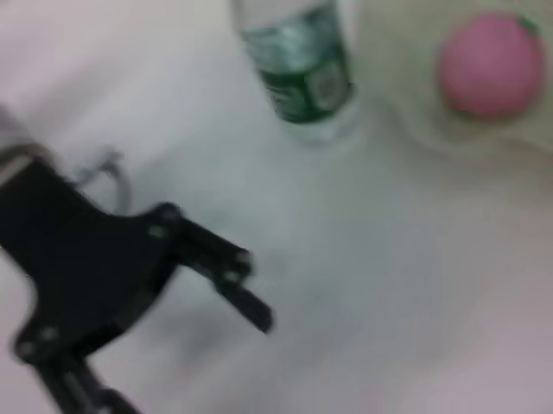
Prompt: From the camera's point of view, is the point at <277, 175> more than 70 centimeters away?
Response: no

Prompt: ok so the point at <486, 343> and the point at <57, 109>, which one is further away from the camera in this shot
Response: the point at <57, 109>

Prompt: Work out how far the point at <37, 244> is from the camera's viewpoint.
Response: 23.8 centimeters

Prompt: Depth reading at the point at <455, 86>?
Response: 31.9 centimeters

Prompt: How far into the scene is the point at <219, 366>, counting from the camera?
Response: 31.8 centimeters

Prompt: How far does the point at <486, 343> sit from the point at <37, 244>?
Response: 22.9 centimeters

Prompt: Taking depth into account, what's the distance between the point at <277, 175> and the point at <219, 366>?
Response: 13.7 centimeters

